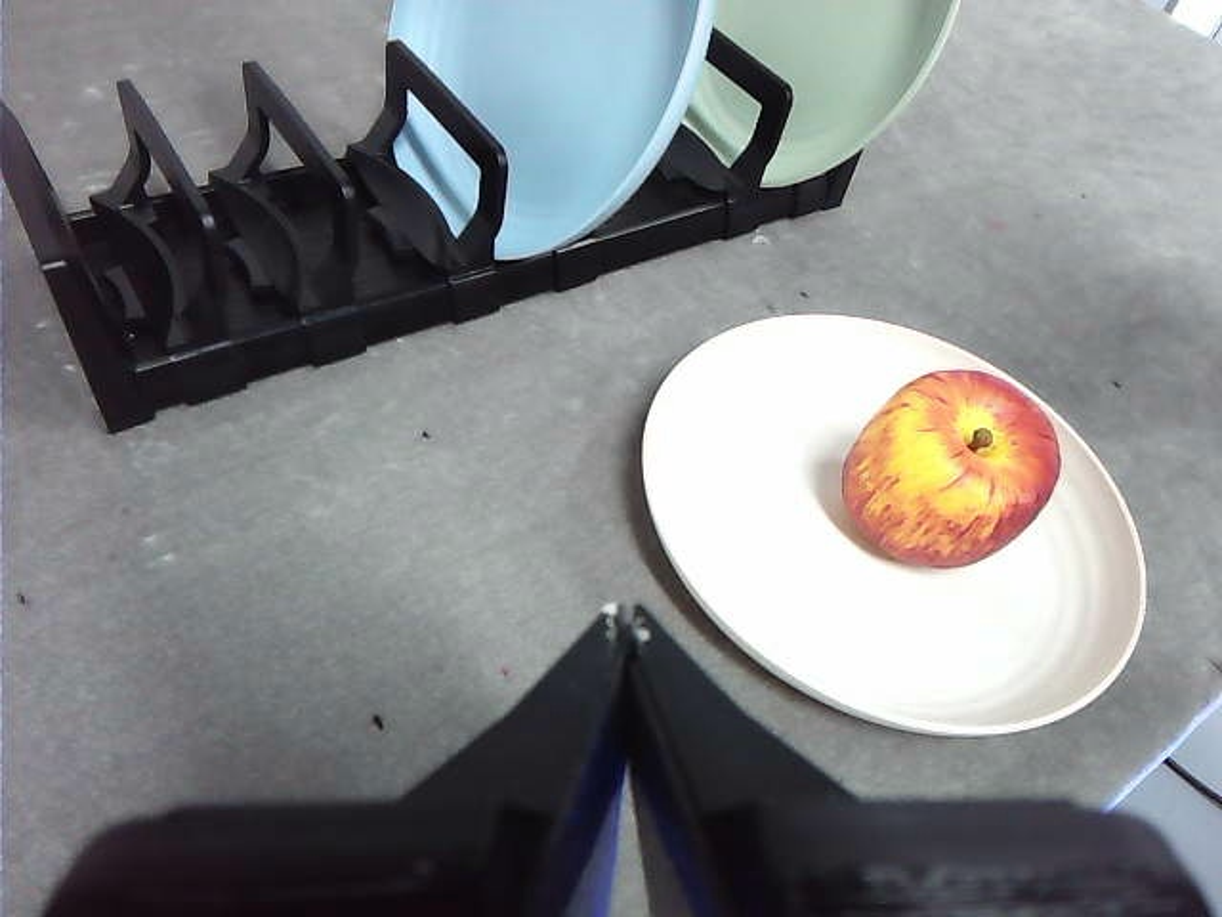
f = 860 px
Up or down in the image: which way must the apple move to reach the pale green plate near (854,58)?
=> Up.
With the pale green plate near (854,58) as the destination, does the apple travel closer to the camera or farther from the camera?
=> Farther.
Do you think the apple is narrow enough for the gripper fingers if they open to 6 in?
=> Yes.
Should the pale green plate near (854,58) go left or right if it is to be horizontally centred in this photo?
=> Left.
